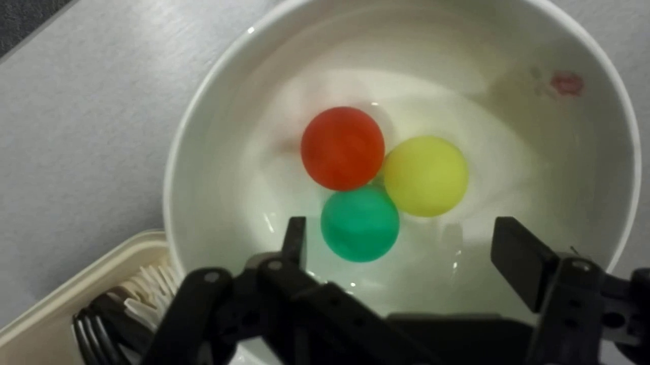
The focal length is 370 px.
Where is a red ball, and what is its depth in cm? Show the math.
Position in the image: (343, 148)
Edges: (300, 148), (384, 148)
Span in the image = 384 - 300 = 84 px
Physical span: about 4.2 cm
Distance from the camera = focal length * physical span / span in the image = 370 * 4.2 / 84 = 18.5 cm
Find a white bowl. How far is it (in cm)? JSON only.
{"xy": [203, 168], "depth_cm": 15.3}
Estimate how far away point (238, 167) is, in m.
0.183
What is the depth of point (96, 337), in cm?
22.7
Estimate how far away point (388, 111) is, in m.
0.191
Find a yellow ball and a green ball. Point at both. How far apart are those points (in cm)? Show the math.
Yellow ball: pixel (426, 176), depth: about 18.1 cm
Green ball: pixel (359, 222), depth: about 18.9 cm
Offset across the image: about 4.0 cm
Depth offset = 18.9 - 18.1 = 0.8 cm
Distance = sqrt(offset across the image^2 + depth offset^2) = sqrt(4.0^2 + 0.8^2) = 4.1 cm
